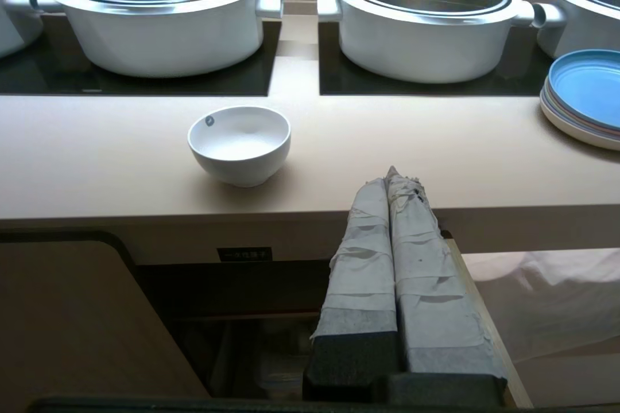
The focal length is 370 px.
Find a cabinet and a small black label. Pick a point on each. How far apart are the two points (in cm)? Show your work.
Cabinet: at (69, 321), depth ≈ 46.8 cm
Small black label: at (244, 253), depth ≈ 40.9 cm
Offset across the image ≈ 26.5 cm
Depth offset = 46.8 - 40.9 = 5.9 cm
Distance = √(offset across the image² + depth offset²) = √(26.5² + 5.9²) = 27.1 cm
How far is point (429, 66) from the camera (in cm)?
56.4
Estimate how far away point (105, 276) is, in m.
0.410
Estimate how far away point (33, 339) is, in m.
0.490
